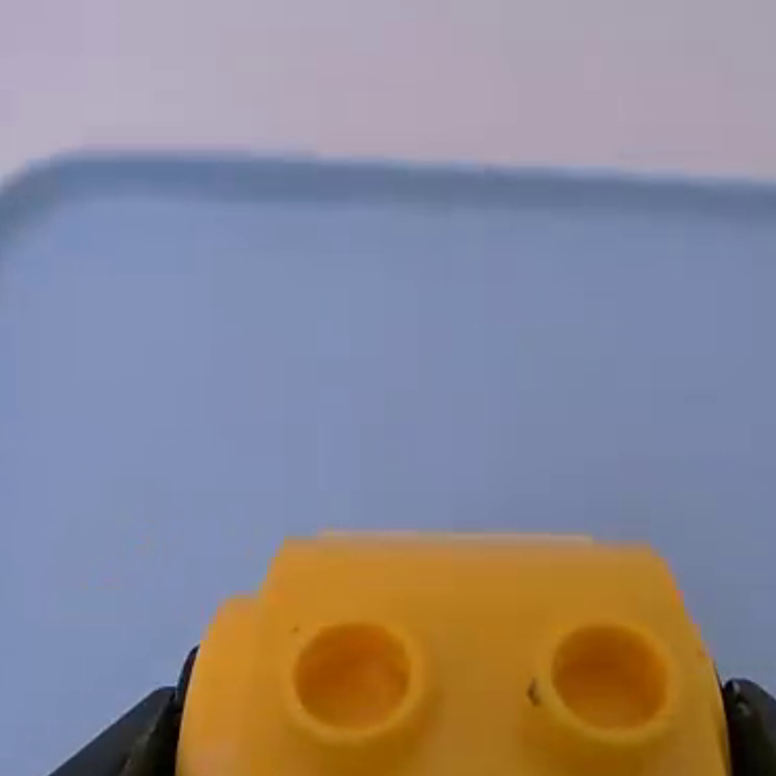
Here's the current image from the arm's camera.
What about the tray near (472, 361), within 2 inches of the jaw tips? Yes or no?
no

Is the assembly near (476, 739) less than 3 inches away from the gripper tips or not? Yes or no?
yes

